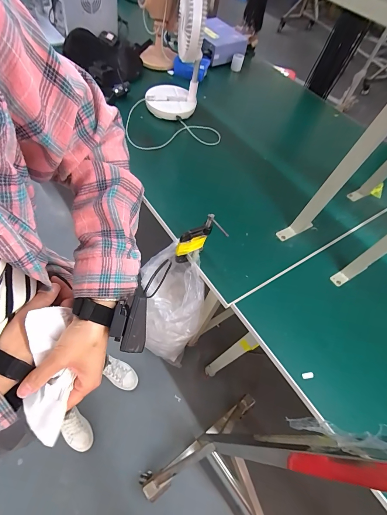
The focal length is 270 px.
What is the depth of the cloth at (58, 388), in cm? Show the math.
Opposite edges: (50, 306), (46, 446)
Actual size ≈ 16.1 cm
Size in pixels = √((50 − 46)² + (446 − 306)²) = 140 px
Distance = focal length × actual size / size in pixels = 270 × 16.1 / 140 = 31.1 cm
